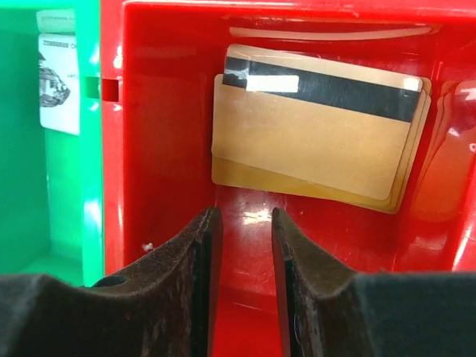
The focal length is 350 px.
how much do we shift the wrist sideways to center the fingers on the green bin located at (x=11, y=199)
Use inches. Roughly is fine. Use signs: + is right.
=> -6
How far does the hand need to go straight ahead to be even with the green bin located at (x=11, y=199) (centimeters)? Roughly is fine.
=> 4
